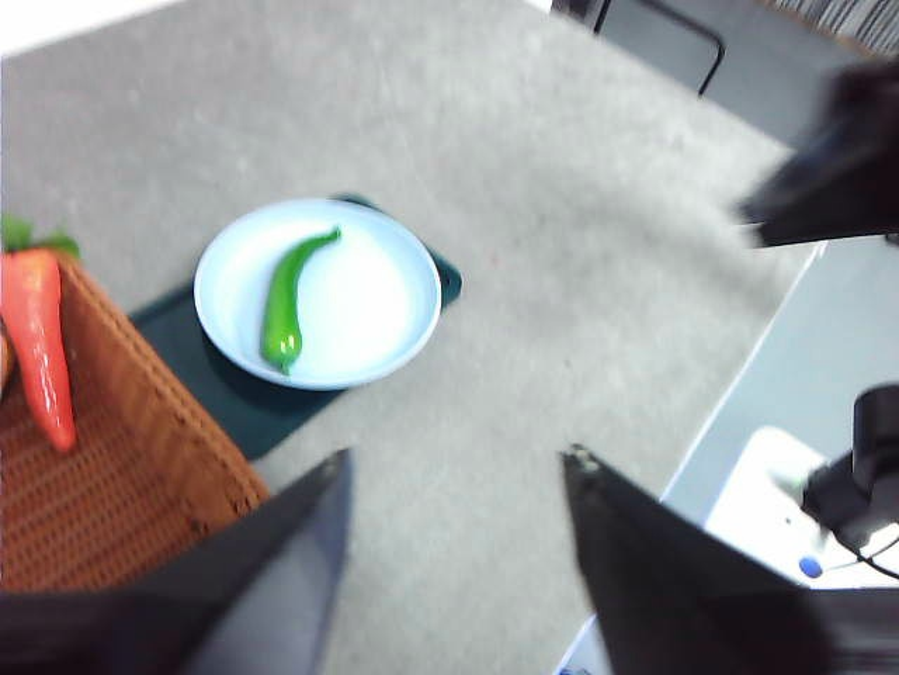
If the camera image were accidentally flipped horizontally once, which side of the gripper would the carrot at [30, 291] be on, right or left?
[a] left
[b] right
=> b
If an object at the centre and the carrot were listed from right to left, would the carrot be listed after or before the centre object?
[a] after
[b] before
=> a
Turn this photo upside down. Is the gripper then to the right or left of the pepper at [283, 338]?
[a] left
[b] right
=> a
